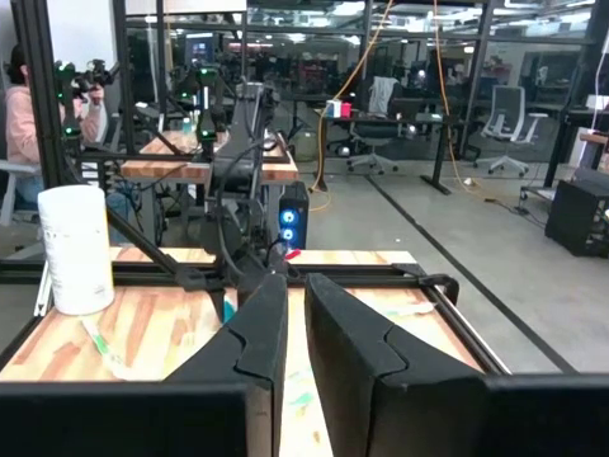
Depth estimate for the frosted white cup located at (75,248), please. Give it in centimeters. Approx. 68.7 centimeters.
